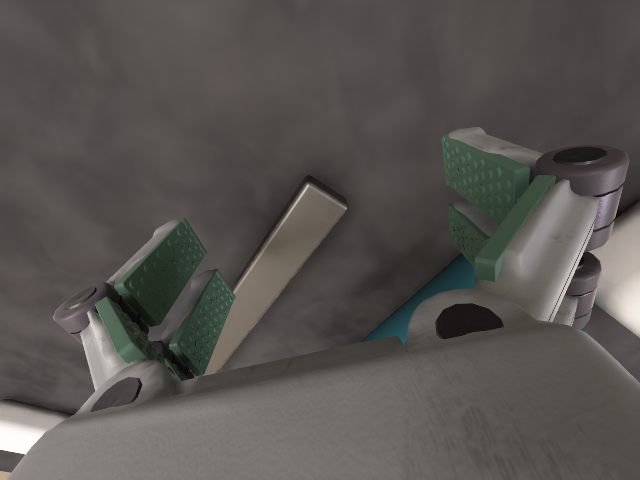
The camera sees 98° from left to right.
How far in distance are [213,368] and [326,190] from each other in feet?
0.606

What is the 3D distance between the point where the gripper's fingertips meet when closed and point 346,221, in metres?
0.055

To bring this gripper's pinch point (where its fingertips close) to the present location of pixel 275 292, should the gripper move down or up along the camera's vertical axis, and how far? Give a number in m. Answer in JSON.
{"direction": "down", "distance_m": 0.041}

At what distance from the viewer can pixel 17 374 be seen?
26.0 centimetres

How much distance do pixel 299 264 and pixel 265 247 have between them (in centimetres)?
2.5

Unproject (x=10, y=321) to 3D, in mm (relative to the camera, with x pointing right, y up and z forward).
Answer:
(-247, -65, 223)

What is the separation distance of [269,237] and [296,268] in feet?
0.092

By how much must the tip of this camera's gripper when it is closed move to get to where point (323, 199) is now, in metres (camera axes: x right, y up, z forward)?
(0.001, 0.018, 0.027)

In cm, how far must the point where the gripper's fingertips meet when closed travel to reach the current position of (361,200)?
5.5

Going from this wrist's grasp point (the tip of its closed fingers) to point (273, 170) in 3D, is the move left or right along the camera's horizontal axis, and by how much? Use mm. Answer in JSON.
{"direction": "left", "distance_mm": 28}

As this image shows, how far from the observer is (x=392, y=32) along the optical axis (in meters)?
0.129

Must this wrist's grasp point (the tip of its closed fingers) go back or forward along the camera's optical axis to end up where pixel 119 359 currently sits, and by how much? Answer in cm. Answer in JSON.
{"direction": "back", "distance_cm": 7.0}

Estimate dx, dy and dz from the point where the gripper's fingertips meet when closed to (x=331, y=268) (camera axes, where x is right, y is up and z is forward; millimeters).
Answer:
(8, -26, 72)

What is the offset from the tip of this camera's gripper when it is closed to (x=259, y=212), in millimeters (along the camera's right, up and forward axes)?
(-39, 12, 47)

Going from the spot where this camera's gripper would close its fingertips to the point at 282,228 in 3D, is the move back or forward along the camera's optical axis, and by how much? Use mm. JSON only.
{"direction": "forward", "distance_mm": 36}

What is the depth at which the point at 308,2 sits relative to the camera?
0.122 m

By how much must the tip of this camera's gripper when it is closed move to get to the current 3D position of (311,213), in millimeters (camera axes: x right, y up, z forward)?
(-6, 10, 32)

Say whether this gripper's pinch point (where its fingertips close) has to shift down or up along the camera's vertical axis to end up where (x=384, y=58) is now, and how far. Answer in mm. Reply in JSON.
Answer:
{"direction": "up", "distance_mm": 82}

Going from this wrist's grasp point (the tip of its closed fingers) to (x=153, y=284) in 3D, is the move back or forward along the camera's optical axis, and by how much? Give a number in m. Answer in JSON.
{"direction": "back", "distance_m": 0.031}

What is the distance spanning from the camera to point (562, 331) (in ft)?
0.102
